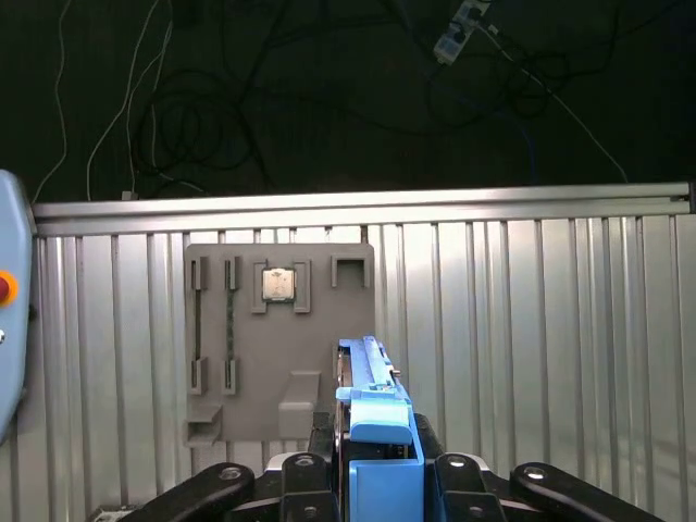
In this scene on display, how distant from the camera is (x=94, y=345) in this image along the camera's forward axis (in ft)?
1.57

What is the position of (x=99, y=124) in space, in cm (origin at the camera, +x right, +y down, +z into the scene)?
(-77.1, -44.1, 132.1)

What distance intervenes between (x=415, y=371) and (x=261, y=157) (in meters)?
1.01

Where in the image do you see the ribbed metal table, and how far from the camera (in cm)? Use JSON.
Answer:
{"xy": [544, 327], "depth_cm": 49.1}

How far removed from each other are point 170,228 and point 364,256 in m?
0.22

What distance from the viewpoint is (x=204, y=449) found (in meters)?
0.48

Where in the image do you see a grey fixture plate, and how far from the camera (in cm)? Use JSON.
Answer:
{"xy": [251, 360], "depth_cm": 47.1}

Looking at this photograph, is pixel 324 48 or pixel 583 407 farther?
pixel 324 48

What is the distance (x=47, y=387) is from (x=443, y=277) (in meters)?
0.46

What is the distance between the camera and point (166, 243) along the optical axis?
480mm

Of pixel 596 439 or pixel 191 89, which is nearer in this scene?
pixel 596 439

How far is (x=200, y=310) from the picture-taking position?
46.8cm

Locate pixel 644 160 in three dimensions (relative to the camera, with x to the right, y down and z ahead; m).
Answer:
(0.947, -0.340, 1.360)

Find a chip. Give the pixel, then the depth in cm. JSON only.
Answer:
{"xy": [280, 285], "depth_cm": 46.1}

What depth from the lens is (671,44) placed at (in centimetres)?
135.8

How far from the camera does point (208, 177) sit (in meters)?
1.32

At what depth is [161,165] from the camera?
1318 mm

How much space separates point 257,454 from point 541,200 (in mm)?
430

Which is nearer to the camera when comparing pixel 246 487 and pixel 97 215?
pixel 246 487

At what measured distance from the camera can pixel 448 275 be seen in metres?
0.49
